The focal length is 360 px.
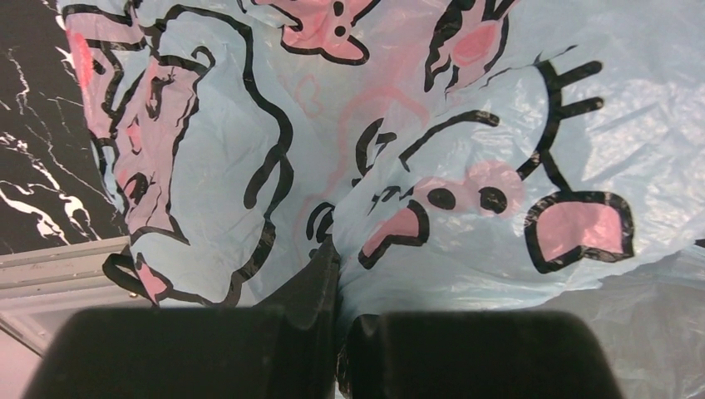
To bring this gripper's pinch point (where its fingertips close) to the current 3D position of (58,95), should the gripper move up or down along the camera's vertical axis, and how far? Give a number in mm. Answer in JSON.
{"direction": "up", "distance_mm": 93}

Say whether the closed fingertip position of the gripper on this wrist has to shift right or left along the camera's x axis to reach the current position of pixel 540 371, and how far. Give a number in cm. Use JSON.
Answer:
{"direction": "right", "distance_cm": 1.9}

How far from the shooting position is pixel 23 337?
439 millimetres

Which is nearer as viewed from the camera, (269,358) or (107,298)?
(269,358)

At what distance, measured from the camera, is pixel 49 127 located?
0.27 m

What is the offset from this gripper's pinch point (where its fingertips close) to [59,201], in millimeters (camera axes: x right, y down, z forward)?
(-246, -19, 158)

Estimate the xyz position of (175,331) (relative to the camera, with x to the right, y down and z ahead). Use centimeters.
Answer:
(-1.6, 1.2, 3.3)

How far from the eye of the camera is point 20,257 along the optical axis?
0.35 m

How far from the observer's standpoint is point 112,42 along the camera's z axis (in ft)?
0.57

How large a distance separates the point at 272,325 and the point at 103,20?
20.5cm

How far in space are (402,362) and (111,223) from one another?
14.31 inches

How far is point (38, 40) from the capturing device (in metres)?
0.23

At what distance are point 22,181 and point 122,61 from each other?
0.21 meters

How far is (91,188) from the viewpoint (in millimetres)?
299

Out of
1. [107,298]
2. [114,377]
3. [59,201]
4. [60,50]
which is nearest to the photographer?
[114,377]

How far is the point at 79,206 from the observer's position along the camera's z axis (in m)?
0.31

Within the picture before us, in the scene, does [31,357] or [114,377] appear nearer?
[114,377]

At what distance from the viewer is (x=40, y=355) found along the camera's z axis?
1.514 feet

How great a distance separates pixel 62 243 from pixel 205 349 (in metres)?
0.40

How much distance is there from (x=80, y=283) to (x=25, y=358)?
0.18m

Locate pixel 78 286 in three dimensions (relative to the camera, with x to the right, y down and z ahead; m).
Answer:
(-0.285, 0.089, 0.379)

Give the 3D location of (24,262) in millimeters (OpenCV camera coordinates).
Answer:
(-324, 60, 357)

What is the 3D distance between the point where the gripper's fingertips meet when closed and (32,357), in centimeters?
53.8

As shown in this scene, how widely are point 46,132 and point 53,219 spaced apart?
94 mm

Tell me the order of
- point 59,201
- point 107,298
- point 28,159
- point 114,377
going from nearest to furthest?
point 114,377, point 28,159, point 59,201, point 107,298

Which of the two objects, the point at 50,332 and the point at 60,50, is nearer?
the point at 60,50

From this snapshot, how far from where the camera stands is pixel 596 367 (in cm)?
3.1
